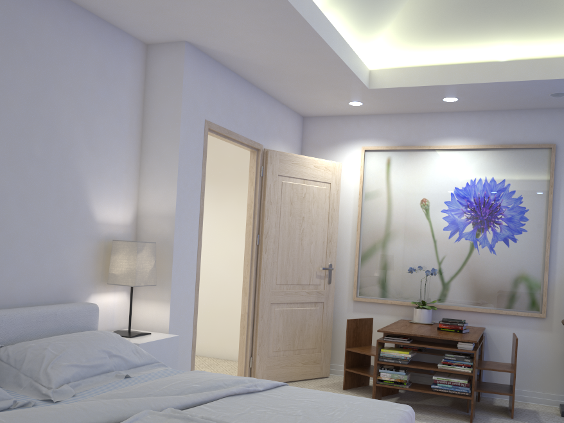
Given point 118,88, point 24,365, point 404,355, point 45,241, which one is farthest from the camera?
point 404,355

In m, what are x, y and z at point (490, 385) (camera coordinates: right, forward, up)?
(1.67, 4.44, -1.39)

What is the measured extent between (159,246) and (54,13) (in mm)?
1476

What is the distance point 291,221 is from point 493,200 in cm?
177

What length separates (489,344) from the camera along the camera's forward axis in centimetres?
484

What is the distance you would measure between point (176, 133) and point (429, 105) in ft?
7.69

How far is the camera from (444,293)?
5.02 meters

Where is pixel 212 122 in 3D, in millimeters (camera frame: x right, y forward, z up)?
(-492, 4134, 635)

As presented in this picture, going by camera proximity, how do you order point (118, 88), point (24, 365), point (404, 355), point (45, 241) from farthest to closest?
1. point (404, 355)
2. point (118, 88)
3. point (45, 241)
4. point (24, 365)

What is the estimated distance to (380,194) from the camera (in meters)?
5.33

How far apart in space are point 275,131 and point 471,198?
1.83 metres

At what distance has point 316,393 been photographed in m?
2.64

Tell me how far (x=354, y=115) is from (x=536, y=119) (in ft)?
5.29

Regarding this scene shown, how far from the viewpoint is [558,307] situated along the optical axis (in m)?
4.65

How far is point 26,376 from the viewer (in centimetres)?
253

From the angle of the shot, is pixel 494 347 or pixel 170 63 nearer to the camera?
pixel 170 63

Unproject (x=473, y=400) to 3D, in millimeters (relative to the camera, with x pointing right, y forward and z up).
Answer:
(1384, 4002, -1366)

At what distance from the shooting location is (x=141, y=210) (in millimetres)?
3835

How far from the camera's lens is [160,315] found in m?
3.71

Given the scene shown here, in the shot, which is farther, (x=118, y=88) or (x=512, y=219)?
(x=512, y=219)

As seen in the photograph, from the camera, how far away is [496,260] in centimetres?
487

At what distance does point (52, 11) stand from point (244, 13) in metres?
1.03
